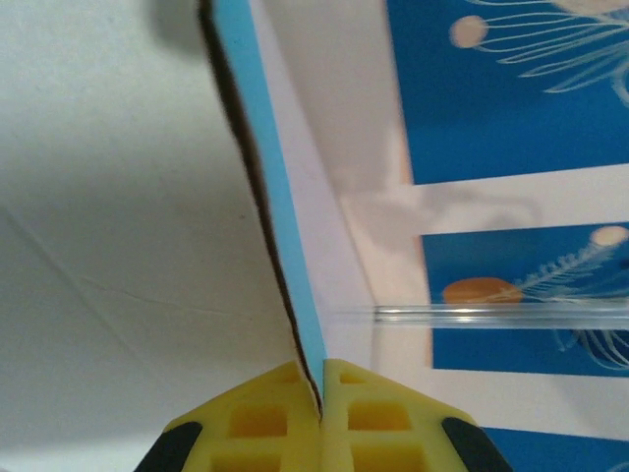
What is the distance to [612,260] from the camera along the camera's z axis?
683 millimetres

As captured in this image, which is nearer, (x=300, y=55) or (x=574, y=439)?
(x=300, y=55)

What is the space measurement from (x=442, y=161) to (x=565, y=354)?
518mm

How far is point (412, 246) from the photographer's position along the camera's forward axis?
74.3cm

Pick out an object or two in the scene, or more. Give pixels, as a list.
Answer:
- upright blue-and-white wall (286, 197)

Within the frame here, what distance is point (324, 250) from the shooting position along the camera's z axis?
22.87 inches

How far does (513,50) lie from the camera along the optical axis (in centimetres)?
44.6

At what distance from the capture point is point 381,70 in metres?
0.489

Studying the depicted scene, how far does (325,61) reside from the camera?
1.608ft

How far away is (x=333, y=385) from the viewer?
7.6 centimetres

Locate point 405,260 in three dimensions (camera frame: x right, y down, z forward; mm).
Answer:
(182, 50, 779)

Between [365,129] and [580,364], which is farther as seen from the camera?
[580,364]

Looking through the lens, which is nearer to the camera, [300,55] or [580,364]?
[300,55]

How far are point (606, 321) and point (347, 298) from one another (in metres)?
0.555

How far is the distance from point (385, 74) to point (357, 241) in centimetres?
34.4

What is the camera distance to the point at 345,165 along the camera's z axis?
61.5 cm

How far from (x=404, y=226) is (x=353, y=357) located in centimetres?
25.3

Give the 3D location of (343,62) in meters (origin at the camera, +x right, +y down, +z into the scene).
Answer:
(0.036, -0.219, 0.488)
